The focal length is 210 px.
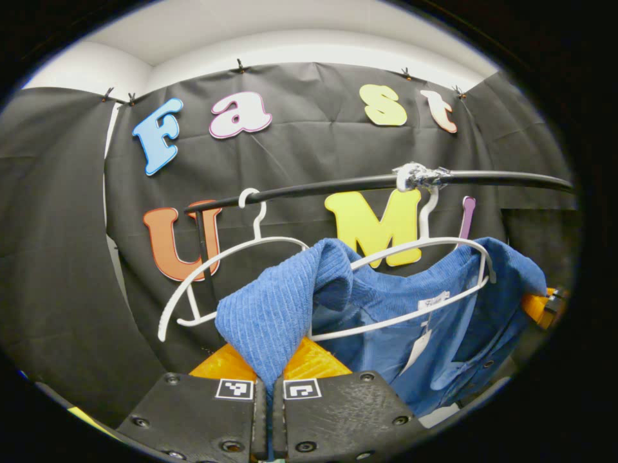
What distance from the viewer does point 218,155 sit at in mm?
569

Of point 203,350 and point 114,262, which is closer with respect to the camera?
point 114,262

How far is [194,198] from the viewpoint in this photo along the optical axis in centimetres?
57.2

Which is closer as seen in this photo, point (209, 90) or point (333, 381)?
point (333, 381)

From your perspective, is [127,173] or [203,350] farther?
[203,350]

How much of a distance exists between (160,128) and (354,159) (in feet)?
2.28

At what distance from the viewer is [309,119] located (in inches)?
23.80

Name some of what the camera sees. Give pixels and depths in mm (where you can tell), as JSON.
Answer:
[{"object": "empty white hanger", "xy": [196, 276]}, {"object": "blue corduroy shirt", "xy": [394, 301]}, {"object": "black rail", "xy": [323, 186], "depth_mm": 253}]

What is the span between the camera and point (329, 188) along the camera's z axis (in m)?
0.25

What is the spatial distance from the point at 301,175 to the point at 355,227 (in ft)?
0.82

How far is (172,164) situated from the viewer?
53.5cm

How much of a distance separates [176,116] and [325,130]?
0.54 meters

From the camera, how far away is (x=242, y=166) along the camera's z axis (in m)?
0.58

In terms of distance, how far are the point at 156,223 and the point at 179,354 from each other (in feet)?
2.06

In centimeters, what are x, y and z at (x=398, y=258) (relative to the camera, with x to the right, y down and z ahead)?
(31.9, 10.5, 67.6)

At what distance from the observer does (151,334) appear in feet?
1.77

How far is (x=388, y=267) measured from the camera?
0.68 m

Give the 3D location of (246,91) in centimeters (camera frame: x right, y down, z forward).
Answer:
(-19.0, -57.5, 55.0)
